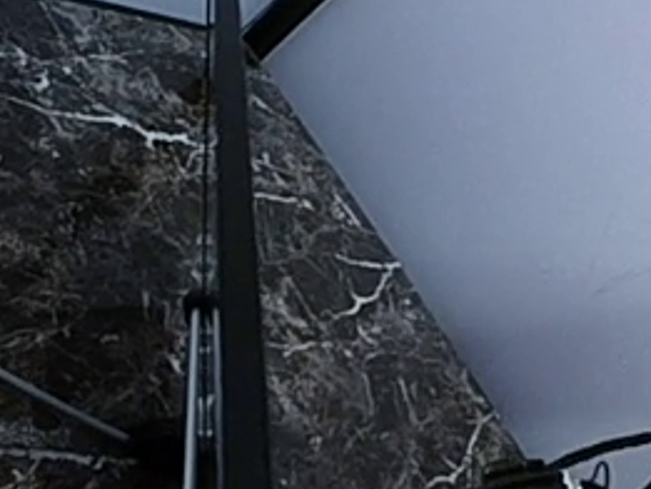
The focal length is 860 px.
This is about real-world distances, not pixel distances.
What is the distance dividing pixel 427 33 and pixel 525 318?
0.32 metres

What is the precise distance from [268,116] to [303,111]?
162 mm

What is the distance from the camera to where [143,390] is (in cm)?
46.7

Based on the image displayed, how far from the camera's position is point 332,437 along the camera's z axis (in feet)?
1.91

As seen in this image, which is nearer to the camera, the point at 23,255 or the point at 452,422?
the point at 23,255

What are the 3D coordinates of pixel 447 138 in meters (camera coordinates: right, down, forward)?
(0.132, -0.113, 0.912)

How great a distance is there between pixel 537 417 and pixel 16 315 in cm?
61.9

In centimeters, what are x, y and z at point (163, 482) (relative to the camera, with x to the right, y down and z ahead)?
(-8.3, 12.6, 43.4)

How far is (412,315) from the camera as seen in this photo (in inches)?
31.64

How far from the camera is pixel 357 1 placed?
0.95m

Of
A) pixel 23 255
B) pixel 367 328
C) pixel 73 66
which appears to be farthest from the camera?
pixel 367 328

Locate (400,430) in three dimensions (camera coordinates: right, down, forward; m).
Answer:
(0.059, 0.144, 0.653)

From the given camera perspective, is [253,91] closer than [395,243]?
Yes

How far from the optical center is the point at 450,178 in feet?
3.00

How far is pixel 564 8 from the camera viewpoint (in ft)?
2.75

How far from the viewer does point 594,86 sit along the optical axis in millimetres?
831

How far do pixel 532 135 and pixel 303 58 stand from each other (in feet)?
0.95

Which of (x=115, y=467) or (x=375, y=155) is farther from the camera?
(x=375, y=155)

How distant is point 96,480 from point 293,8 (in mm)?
687

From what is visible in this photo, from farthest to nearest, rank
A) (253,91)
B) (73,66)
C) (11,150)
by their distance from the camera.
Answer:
(253,91)
(73,66)
(11,150)

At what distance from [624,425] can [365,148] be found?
16.32 inches

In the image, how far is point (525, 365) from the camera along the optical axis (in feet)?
2.92

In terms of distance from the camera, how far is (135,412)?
451mm
